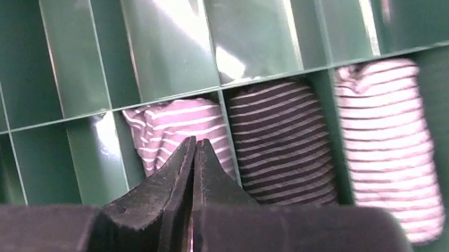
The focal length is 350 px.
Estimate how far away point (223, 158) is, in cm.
19.0
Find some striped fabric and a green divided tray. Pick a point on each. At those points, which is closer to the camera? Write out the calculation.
Striped fabric: pixel (389, 146), depth ≈ 18.8 cm
Green divided tray: pixel (71, 8), depth ≈ 25.5 cm
Compare the depths: 18.8 < 25.5
Closer to the camera: striped fabric
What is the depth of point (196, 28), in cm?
25.1
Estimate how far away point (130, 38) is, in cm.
25.4
